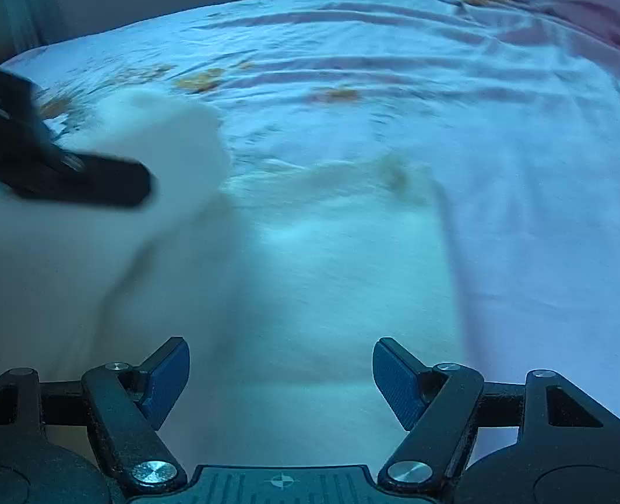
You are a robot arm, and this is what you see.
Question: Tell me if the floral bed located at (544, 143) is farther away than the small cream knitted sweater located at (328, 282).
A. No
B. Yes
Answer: B. Yes

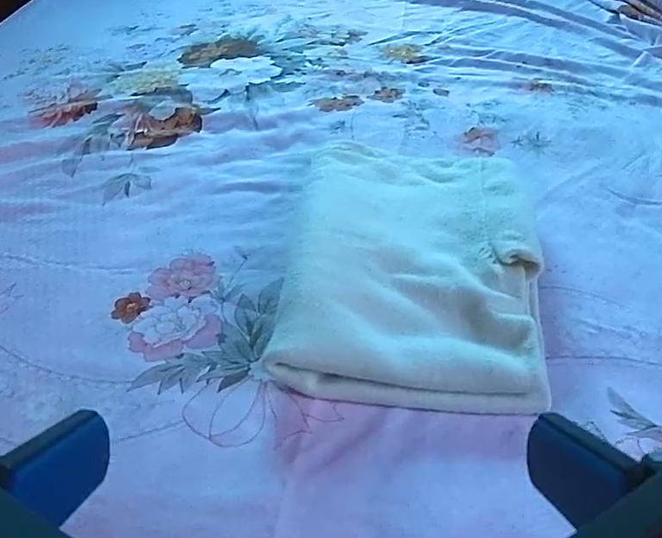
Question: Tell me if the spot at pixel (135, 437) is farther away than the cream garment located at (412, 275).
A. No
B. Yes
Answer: A. No

